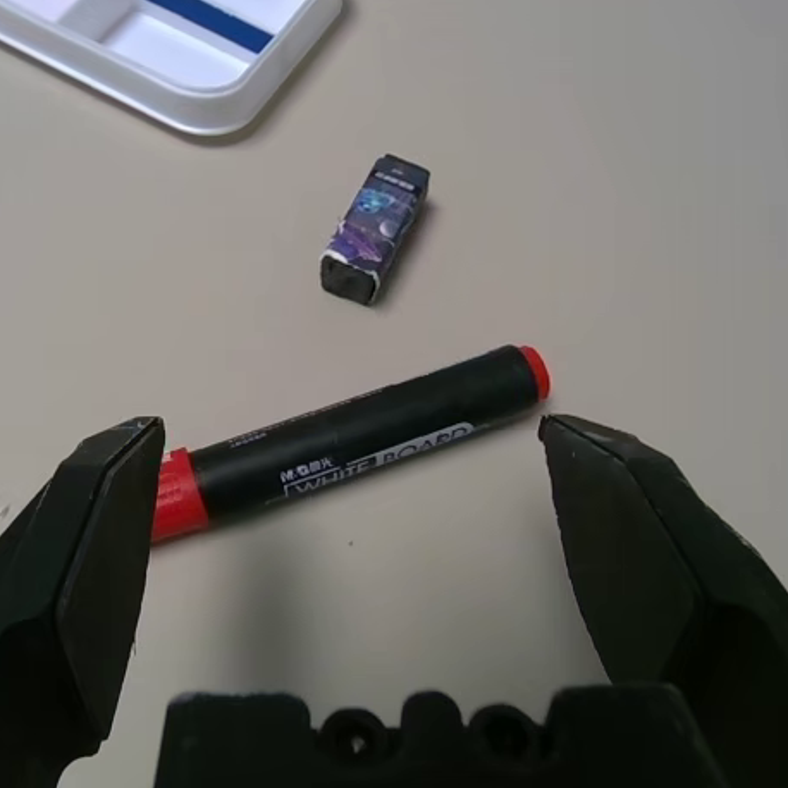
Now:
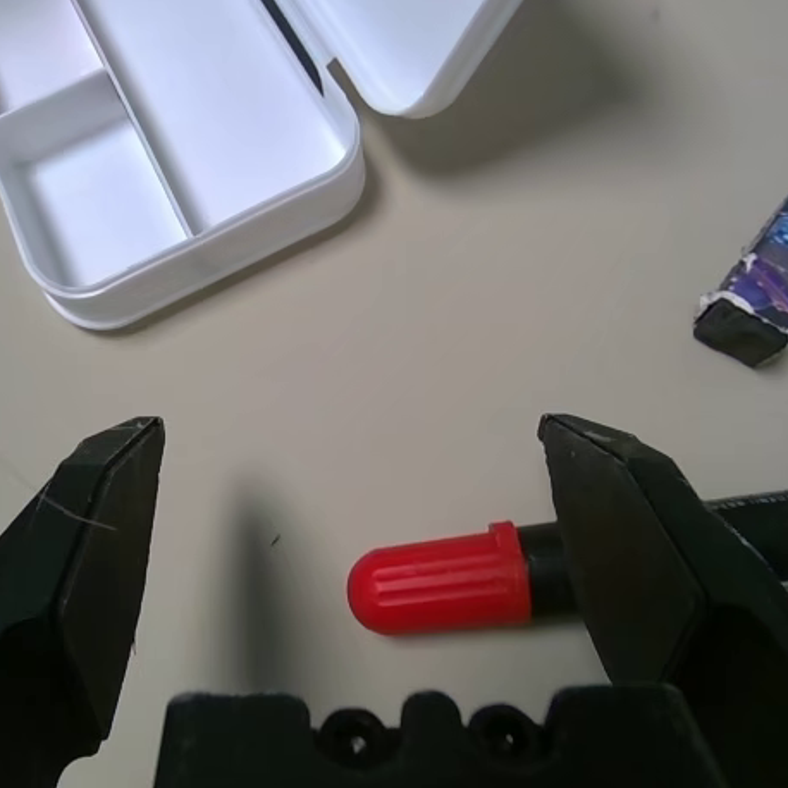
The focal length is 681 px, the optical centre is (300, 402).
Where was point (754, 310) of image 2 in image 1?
[347, 261]
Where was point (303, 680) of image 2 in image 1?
hidden
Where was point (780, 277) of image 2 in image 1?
[363, 235]
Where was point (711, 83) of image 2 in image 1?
[313, 98]
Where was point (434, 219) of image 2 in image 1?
[110, 224]
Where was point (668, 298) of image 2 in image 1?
[296, 262]
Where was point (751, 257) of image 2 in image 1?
[342, 222]
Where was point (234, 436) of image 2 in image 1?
out of view
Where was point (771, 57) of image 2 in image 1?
[353, 77]
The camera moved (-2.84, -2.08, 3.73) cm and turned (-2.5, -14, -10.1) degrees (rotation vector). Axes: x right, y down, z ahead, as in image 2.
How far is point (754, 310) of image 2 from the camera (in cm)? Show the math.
Match in image 1: (347, 261)
Lens distortion: small
With the camera's turn undone = (347, 261) rotated by (2.5, 14, 10.1) degrees = (550, 248)
Shift in x = 550 - 754 = -204 px
Pixels from centre = 550 - 300 = 250 px
Depth = (focal length × move right - pixels from centre × move ahead) / shift = (681 × (-2.84) - 250 × 3.73) / (-204) = (-1934.04 - 932.5) / (-204) = -2866.54 / (-204) = 14.1 cm
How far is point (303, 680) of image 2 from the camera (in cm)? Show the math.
Match in image 1: hidden, so can't triangulate
Estimated depth ≈ 13.4 cm
